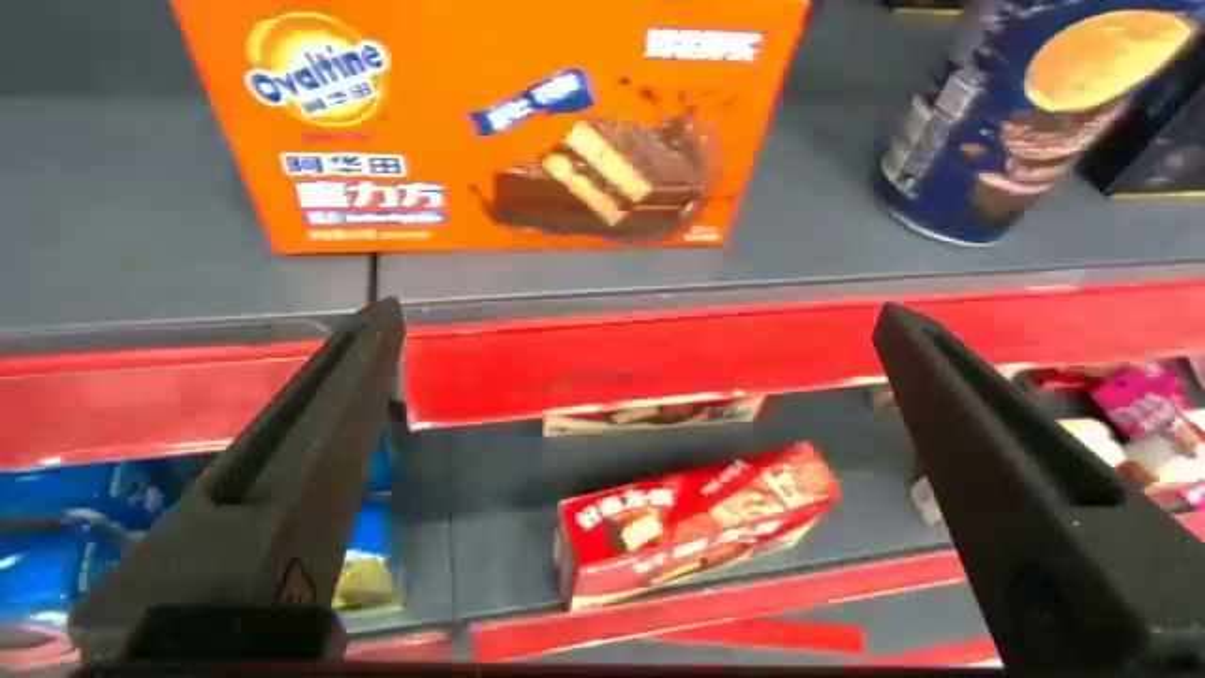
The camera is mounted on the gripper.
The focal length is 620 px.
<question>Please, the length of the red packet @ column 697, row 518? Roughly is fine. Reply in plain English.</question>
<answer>Based on the photo, the length of the red packet @ column 697, row 518 is estimated at 24cm.</answer>
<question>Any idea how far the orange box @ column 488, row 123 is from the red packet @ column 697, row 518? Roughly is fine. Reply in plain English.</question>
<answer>The real-world distance between the orange box @ column 488, row 123 and the red packet @ column 697, row 518 is approximately 39cm.</answer>
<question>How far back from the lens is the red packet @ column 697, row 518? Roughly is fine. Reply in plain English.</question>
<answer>From the viewpoint of this photo, the red packet @ column 697, row 518 is 50cm away.</answer>
